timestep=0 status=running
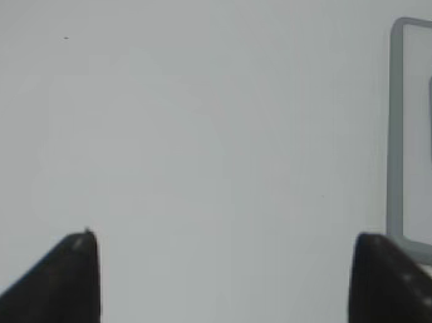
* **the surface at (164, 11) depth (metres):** 0.511
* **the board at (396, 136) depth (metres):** 0.443
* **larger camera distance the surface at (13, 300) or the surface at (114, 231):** surface at (114, 231)
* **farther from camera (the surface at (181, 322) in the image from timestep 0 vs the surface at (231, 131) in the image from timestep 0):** surface at (231, 131) in the image from timestep 0
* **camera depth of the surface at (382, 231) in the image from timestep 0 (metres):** 0.399
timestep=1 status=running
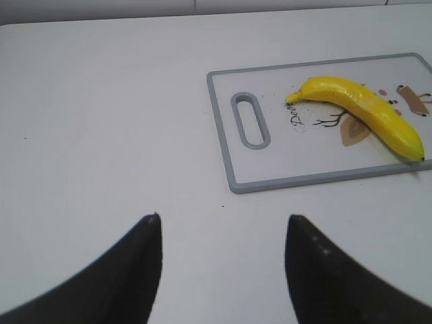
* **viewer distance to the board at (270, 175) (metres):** 0.406
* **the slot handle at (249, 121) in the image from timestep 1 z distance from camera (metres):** 0.468
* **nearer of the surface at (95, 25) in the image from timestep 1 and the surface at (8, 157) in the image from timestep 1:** surface at (8, 157) in the image from timestep 1
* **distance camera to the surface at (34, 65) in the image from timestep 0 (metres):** 0.464
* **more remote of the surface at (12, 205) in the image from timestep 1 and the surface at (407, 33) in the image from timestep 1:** surface at (407, 33) in the image from timestep 1
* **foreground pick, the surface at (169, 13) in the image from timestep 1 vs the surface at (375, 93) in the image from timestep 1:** surface at (375, 93) in the image from timestep 1
